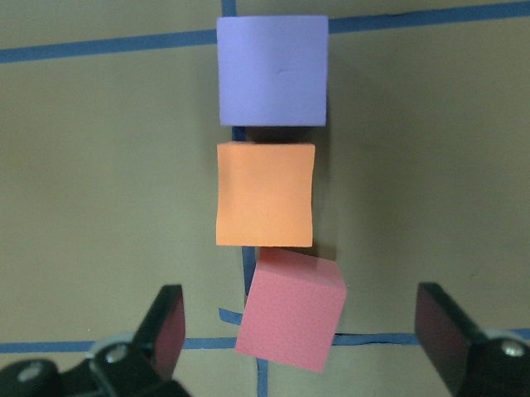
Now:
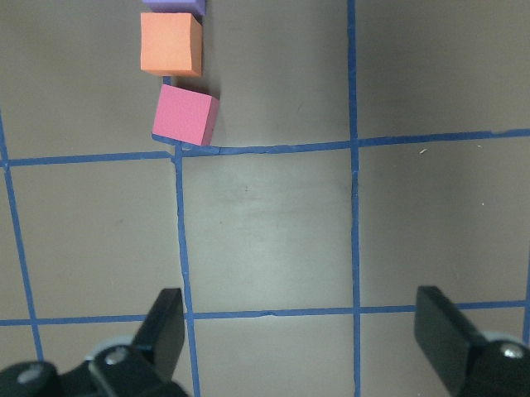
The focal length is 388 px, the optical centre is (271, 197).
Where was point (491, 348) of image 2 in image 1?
on the gripper
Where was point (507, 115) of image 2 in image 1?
out of view
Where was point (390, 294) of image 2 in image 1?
out of view
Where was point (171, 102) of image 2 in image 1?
[270, 302]
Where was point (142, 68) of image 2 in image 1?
[219, 245]
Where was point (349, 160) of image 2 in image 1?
out of view
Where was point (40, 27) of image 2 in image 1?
[30, 146]
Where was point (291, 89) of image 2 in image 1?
[461, 246]
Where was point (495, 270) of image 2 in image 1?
out of view
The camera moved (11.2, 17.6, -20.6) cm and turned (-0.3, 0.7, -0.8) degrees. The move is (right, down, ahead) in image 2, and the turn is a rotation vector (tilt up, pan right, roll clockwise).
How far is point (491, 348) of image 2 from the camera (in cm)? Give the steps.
In image 1: it moves with the camera, so can't triangulate
Depth by eye ≈ 9.8 cm
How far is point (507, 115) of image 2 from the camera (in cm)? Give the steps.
In image 1: out of view, so can't triangulate
Depth by eye ≈ 49.5 cm
